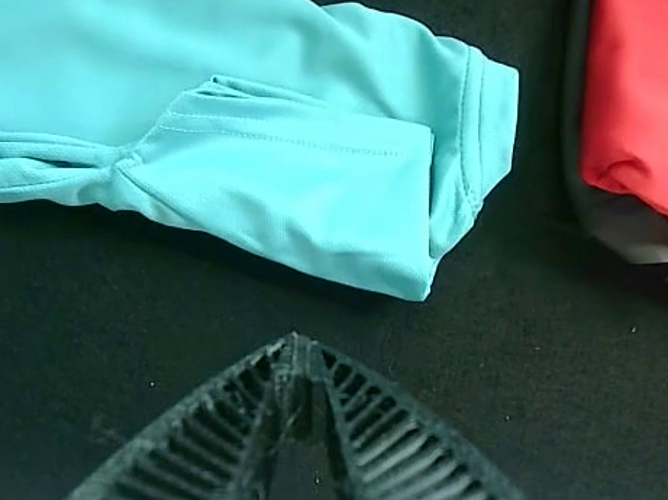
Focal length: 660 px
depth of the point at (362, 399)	11.2 centimeters
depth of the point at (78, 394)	28.2 centimeters
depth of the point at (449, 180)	27.4 centimeters
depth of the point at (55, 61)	28.3 centimeters
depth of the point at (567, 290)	32.5 centimeters
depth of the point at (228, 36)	29.1 centimeters
